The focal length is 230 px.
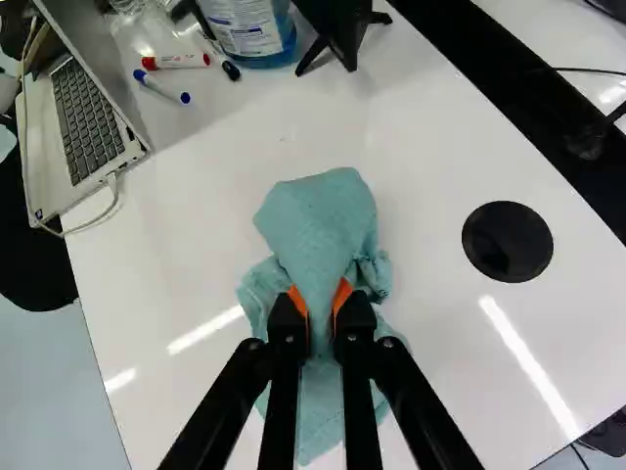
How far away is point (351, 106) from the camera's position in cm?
31.5

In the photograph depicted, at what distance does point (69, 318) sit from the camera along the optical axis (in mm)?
1203

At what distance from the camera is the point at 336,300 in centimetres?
13.3

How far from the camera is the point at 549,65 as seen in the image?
0.278 meters

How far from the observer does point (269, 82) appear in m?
0.344

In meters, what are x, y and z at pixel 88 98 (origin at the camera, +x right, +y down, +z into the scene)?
(-0.394, -0.246, 0.379)

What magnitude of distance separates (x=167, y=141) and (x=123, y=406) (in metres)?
0.364

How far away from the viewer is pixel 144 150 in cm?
34.4

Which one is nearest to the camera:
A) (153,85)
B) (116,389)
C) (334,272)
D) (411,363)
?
(411,363)

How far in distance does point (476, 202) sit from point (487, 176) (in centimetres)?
3.4

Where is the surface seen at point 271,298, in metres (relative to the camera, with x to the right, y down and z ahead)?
(-0.037, 0.040, 0.172)

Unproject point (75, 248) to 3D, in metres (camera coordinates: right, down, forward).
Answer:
(-0.365, 0.006, 0.338)

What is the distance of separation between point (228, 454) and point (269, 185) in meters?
0.273

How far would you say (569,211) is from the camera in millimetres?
248

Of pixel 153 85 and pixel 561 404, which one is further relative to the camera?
pixel 153 85

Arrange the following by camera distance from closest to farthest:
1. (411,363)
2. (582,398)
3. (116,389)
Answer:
(411,363) < (582,398) < (116,389)

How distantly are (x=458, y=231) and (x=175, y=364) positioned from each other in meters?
0.369

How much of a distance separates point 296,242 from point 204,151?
282mm

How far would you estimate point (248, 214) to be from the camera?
30.7cm

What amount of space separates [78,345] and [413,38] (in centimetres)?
181.2

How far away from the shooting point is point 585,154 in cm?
26.7

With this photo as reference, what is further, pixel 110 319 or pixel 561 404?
pixel 110 319

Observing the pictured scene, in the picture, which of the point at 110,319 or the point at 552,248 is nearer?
the point at 552,248
